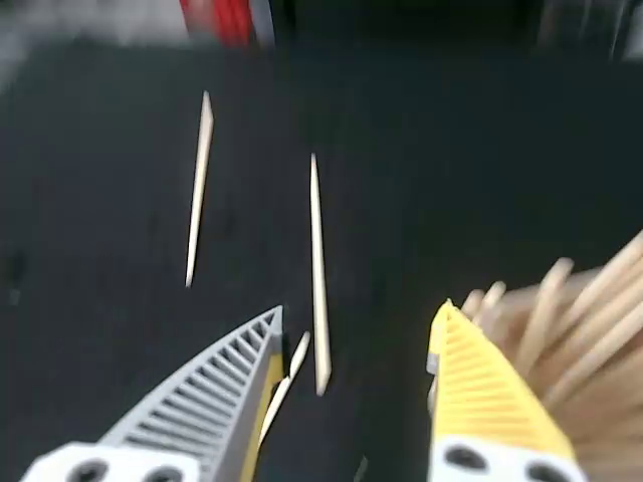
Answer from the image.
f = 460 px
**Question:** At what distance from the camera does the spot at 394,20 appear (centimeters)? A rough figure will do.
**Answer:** Looks like 44cm.

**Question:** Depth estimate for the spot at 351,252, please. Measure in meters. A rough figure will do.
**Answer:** I'd say 0.35m.

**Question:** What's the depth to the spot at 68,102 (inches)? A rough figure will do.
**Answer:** That's 18in.

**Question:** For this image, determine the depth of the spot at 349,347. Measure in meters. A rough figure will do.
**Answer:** 0.32m from the camera.

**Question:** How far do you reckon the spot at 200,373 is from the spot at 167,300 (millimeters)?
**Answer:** About 273mm.

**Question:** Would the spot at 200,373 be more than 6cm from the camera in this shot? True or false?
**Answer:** true

